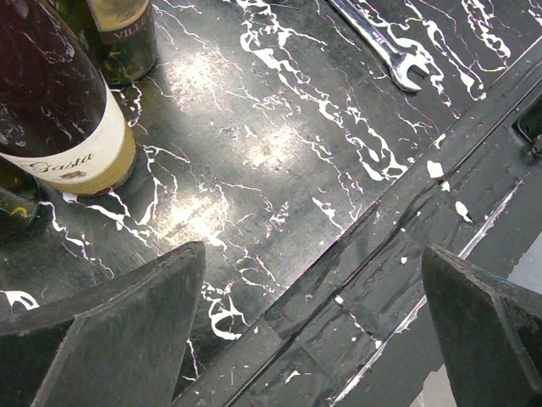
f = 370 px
Prompt: If you ran a tape measure from the lens to each object, which of the wine bottle at (x=1, y=188) or the metal wrench at (x=400, y=59) would give the smaller reading?
Response: The wine bottle.

Prompt: Suppose a depth sensor's output is colored so far things are bright and near things are dark. Which of the metal wrench at (x=400, y=59) or the wine bottle at (x=1, y=188) shows up brighter?
Response: The metal wrench.

Prompt: If the robot shifts sideways to the camera's left, does it go toward or away from the metal wrench at (x=400, y=59)?
Response: Away from.

Prompt: Which side of the metal wrench at (x=400, y=59), left or right from the camera's view, can a gripper come in from sideways with no risk of bumping the wine bottle at (x=1, y=188)?
Response: Right.

